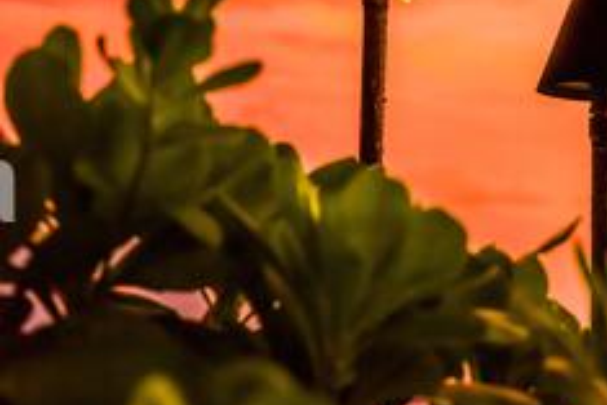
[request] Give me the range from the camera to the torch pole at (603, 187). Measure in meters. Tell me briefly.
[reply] Roughly 4.97 m from the viewpoint.
